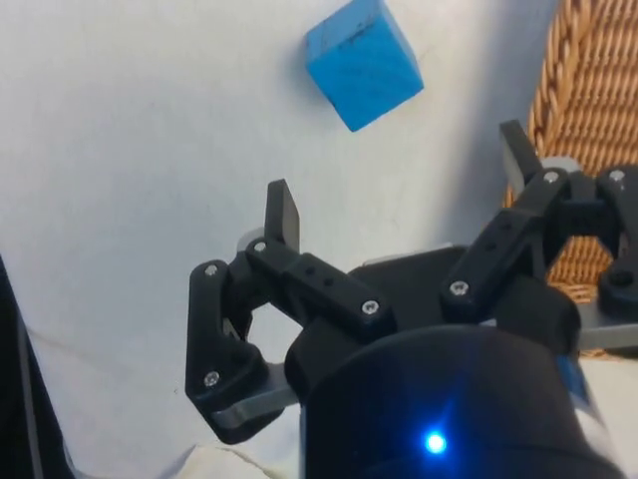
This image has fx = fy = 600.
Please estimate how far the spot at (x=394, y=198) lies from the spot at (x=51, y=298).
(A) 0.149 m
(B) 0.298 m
B

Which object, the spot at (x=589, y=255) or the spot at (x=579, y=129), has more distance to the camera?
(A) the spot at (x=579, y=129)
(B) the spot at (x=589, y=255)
B

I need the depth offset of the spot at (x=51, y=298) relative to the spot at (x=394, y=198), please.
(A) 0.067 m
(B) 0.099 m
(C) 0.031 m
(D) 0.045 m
A

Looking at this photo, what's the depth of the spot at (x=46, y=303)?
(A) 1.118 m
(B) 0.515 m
B

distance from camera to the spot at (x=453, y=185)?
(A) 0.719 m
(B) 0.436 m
B

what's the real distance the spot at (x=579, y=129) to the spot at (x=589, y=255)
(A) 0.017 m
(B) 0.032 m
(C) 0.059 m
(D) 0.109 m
D

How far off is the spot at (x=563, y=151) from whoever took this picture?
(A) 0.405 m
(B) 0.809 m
A

